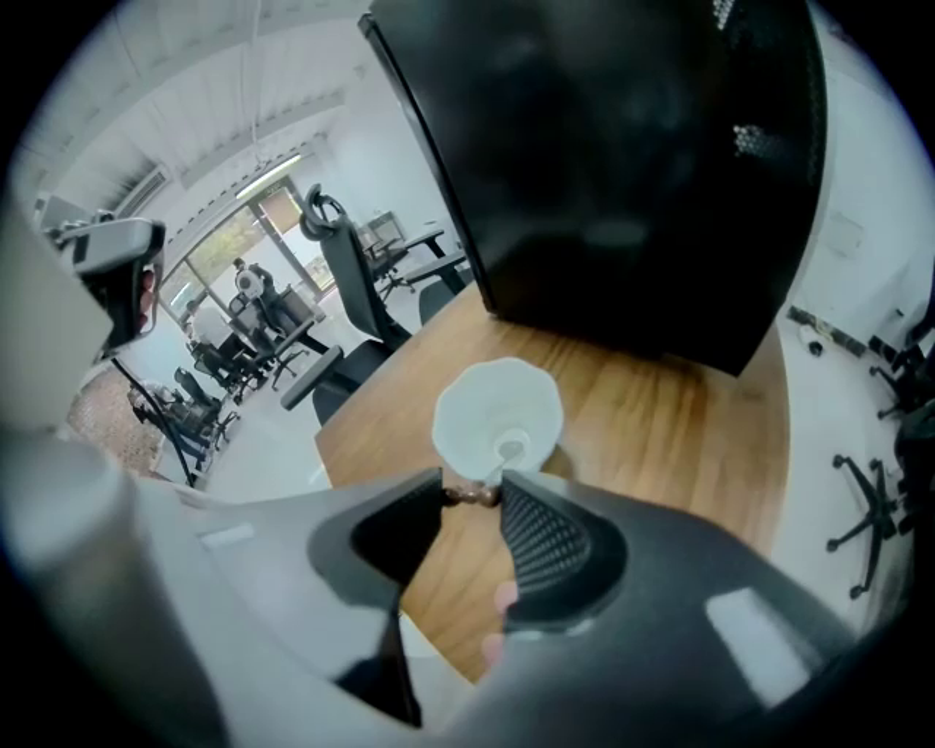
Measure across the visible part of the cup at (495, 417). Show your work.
Real size ≈ 10.4 cm
Endpoints: (431, 428), (561, 407)
Size in pixels = √((561 − 431)² + (428 − 407)²) = 132 px
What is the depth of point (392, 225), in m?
3.324
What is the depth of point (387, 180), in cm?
250.3
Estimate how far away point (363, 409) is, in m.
0.361
